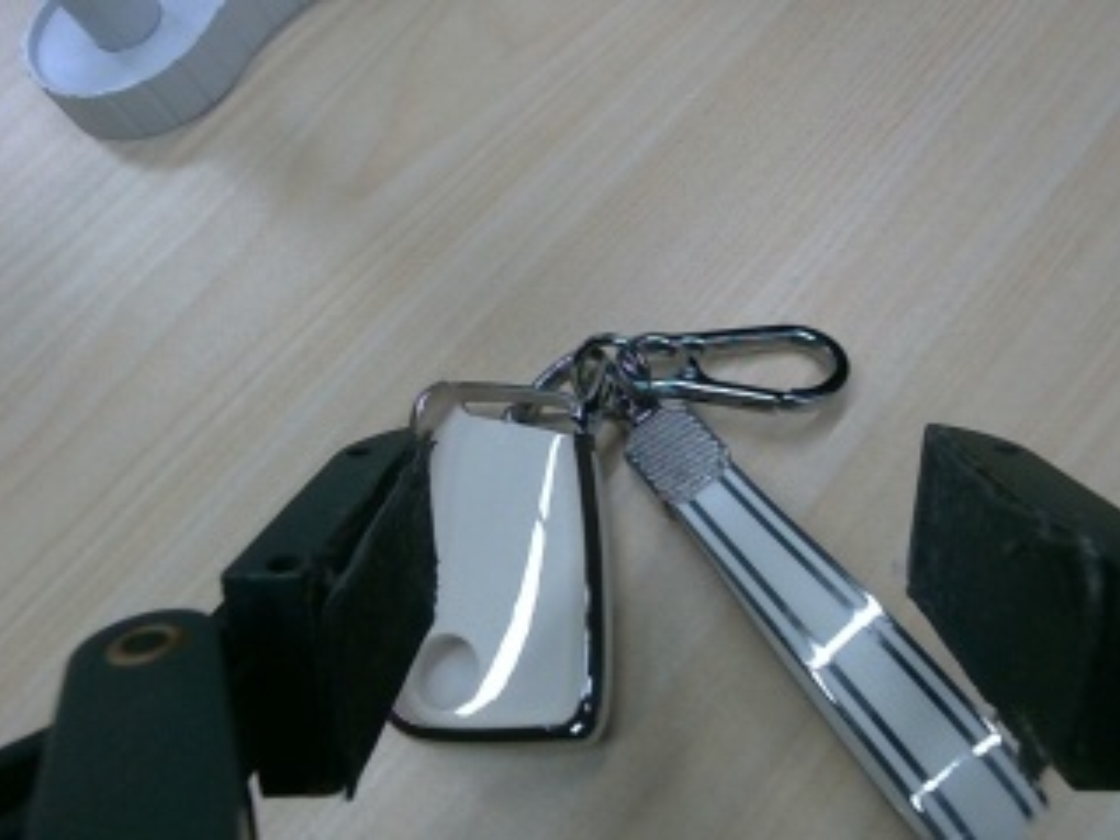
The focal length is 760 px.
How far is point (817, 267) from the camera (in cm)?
16.3
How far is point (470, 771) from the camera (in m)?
0.131
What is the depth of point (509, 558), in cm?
13.5
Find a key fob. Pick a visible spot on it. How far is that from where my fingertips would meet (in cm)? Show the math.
Where the fingertips would meet: pixel (685, 463), depth ≈ 11.2 cm
Key fob: pixel (509, 673), depth ≈ 12.8 cm
Forward = object depth − fingertip depth = 12.8 − 11.2 = 1.6 cm
Right of the fingertips ≈ -2.8 cm
Down from the fingertips ≈ 3.6 cm
Distance = √(forward² + right² + down²) = √(1.6² + (-2.8)² + 3.6²) = 4.8 cm
